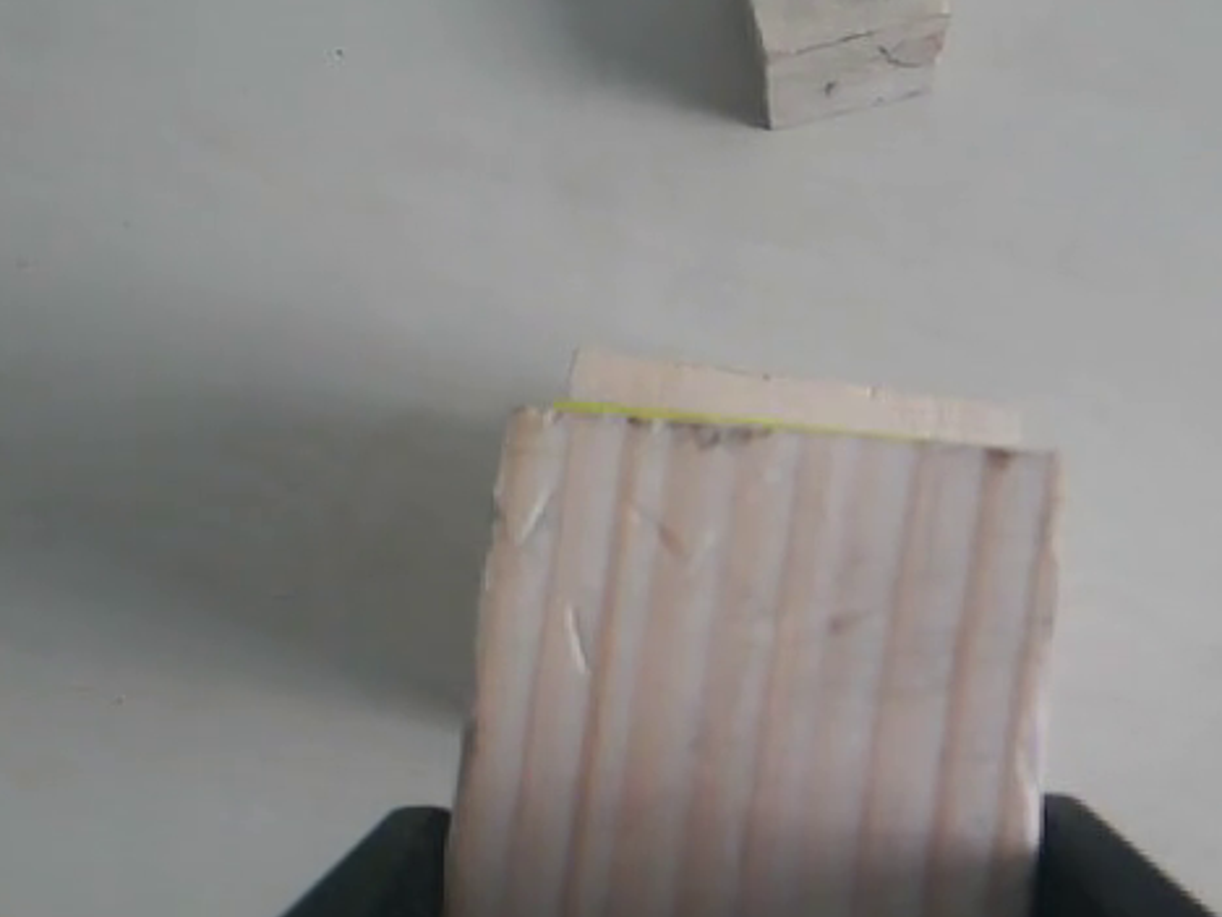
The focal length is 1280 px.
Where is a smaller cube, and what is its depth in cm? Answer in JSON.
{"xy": [852, 35], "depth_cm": 26.4}
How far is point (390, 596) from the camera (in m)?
0.303
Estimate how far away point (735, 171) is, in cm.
30.5
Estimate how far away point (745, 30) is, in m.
0.298
